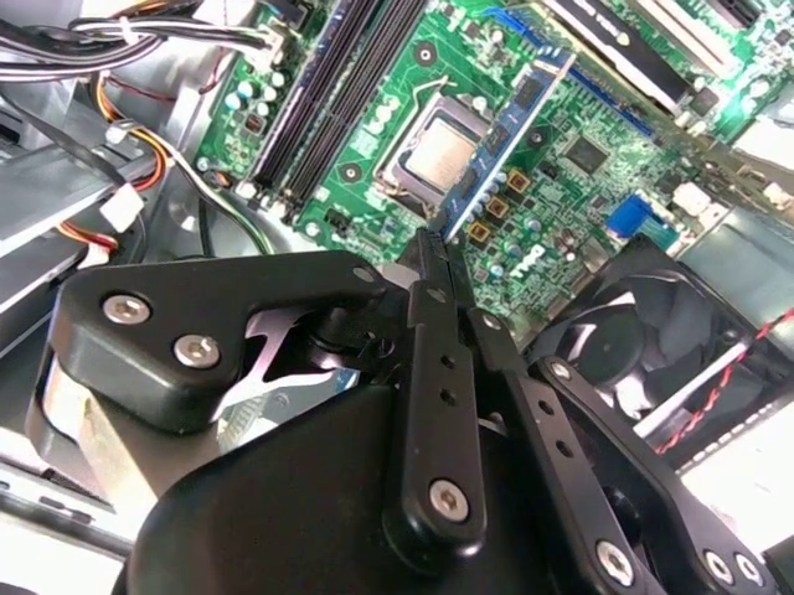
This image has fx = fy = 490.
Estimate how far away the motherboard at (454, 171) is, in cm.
24.9
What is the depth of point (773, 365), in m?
0.170
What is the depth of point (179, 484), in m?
0.061
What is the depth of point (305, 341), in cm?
11.3
